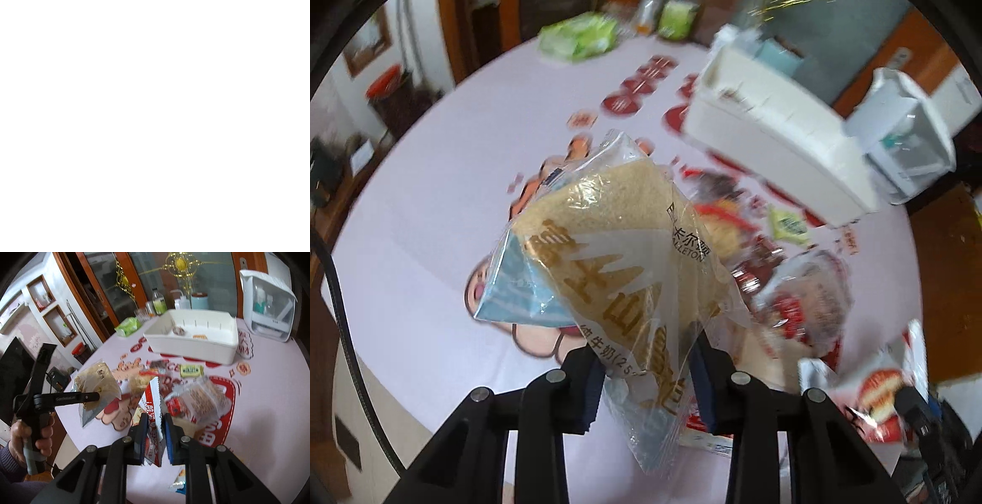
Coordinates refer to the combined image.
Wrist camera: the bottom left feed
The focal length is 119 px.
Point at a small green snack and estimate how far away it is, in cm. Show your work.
Position in the image: (192, 370)
Edge pixels: (179, 371), (203, 370)
Apparent size = √((203 - 179)² + (371 - 370)²) = 24 px
Physical size ≈ 7.0 cm
Depth = focal length × physical size / apparent size = 119 × 7.0 / 24 = 34.7 cm
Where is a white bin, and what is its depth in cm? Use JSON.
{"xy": [193, 343], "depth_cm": 31.2}
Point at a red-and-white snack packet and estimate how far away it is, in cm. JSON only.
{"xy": [153, 407], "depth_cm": 12.0}
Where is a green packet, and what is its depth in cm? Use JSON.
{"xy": [128, 326], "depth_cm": 61.8}
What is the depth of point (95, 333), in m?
1.322
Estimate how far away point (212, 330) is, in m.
0.441
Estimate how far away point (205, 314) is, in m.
0.414
